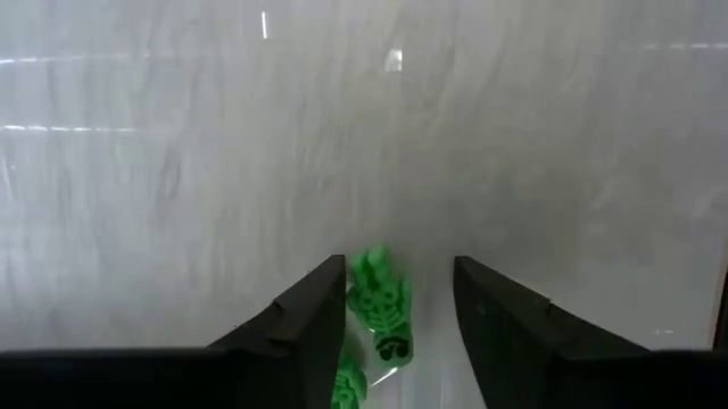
Q1. Could you tell me how far apart the surface at x=636, y=285 and the surface at x=171, y=217 really are? I need it in inches. Round it.
A1. Approximately 6 inches.

Q2. Could you tell me how far apart the surface at x=486, y=145 and the surface at x=180, y=239 really are? I need it in inches. Round it.
A2. Approximately 4 inches.

Q3. Could you tell me how far apart the surface at x=305, y=109 and the surface at x=621, y=61 really are? I need it in inches. Round it.
A3. Approximately 3 inches.

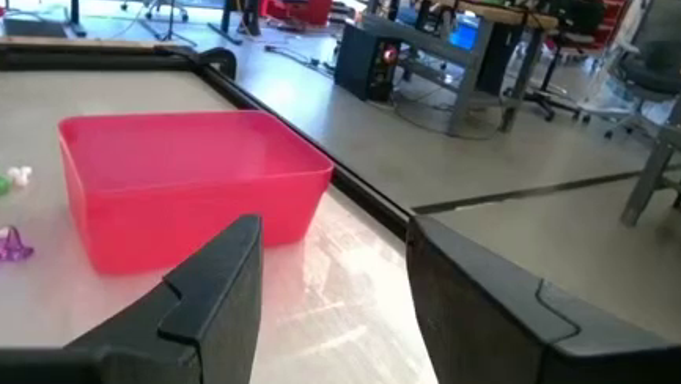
Q4. Could you tell me how far apart the surface at x=579, y=326 and the surface at x=400, y=7 really are? I need it in inches. Round it.
A4. Approximately 139 inches.

Q5. Could you tell me how far apart the surface at x=252, y=24 and the surface at x=581, y=217 really are? I need it in inches. Round it.
A5. Approximately 100 inches.

Q6. Could you tell me how far apart the surface at x=661, y=252 and the surface at x=7, y=221 really are? I need it in inches. Round it.
A6. Approximately 104 inches.

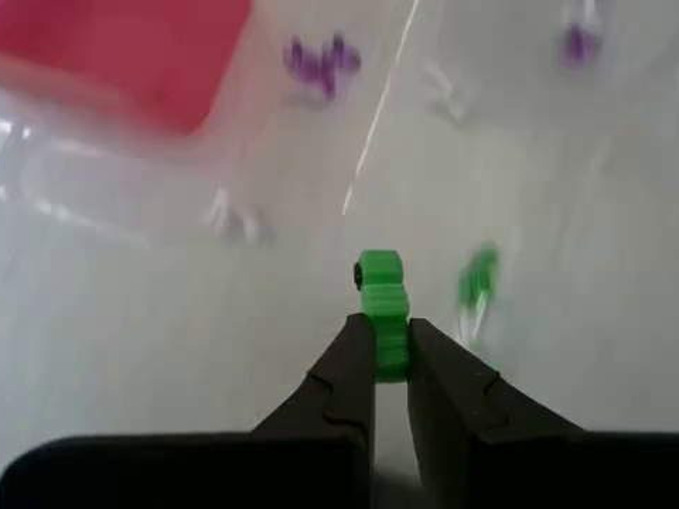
Q7. Could you tell me how far apart the surface at x=7, y=214 and the surface at x=92, y=41 really are? I need it in inches. Round it.
A7. Approximately 5 inches.

Q8. Could you tell me how far apart the surface at x=60, y=26 and the surface at x=335, y=166 really are? I need it in inches. Round it.
A8. Approximately 8 inches.

Q9. Could you tell me how far apart the surface at x=665, y=320 and the surface at x=272, y=64 really are? I need it in inches. Round it.
A9. Approximately 10 inches.

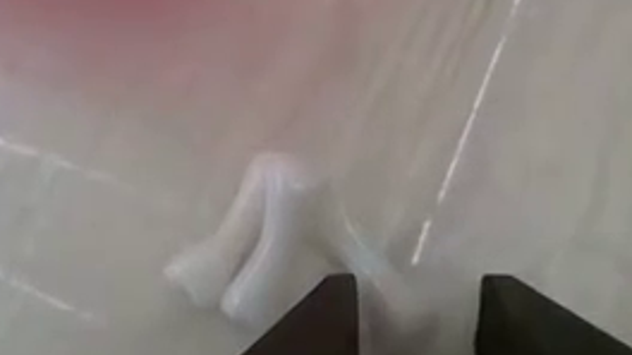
Q10. Could you tell me how far apart the surface at x=570, y=46 and the surface at x=123, y=56 really are? I need it in inches. Round it.
A10. Approximately 3 inches.

Q11. Could you tell me how far apart the surface at x=238, y=207 and the surface at x=494, y=322 really are? I need it in inches. Round it.
A11. Approximately 2 inches.

Q12. Could you tell me how far apart the surface at x=377, y=255 and the surface at x=219, y=329 really are? I need it in inches. Round it.
A12. Approximately 1 inch.

